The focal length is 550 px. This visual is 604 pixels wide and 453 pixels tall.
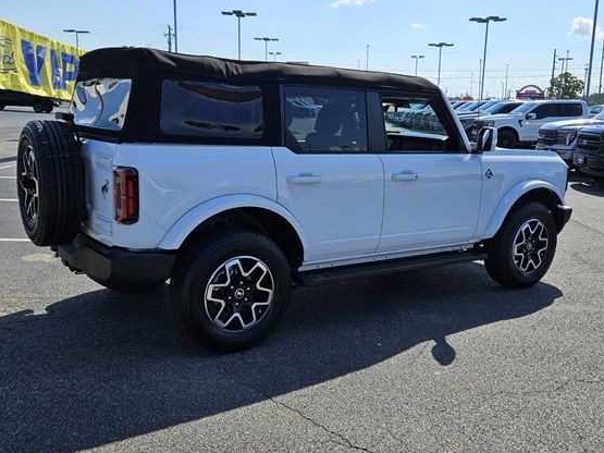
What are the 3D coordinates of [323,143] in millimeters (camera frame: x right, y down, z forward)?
(161, -617, 4094)

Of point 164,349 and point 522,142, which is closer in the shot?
point 164,349

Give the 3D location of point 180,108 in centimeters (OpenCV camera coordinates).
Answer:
(-78, -76, 355)

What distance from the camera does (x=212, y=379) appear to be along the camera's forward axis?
3.41m

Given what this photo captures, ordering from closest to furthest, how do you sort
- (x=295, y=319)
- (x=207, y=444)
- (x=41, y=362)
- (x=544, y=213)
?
(x=207, y=444) → (x=41, y=362) → (x=295, y=319) → (x=544, y=213)

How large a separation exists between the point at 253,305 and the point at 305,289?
1.51m

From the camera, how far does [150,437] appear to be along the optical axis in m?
2.81

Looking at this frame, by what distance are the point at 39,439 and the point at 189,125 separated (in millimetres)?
1962

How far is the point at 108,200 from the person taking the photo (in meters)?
3.42

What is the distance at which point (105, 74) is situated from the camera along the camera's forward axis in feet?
12.7

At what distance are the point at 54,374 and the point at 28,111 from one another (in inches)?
1745

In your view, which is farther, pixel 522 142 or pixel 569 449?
pixel 522 142

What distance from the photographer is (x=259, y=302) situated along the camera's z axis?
3822 mm

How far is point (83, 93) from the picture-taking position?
14.1ft

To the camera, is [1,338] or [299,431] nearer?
[299,431]

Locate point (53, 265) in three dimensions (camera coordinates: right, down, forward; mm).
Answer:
(-2482, 386, 5559)

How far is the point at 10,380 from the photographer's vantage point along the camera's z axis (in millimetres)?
3311

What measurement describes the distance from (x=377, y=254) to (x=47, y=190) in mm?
2442

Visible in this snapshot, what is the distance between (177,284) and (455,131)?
275 centimetres

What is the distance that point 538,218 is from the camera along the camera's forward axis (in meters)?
5.18

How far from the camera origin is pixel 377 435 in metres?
2.87

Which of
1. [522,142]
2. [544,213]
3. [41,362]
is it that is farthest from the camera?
[522,142]

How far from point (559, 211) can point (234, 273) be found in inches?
135
